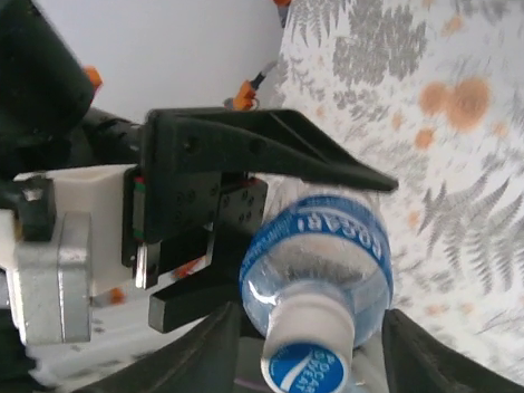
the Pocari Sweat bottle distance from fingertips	20 mm.
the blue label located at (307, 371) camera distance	140 mm.
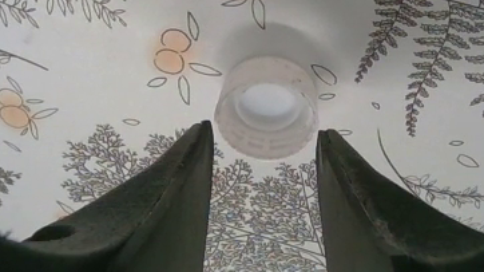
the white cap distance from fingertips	14 mm.
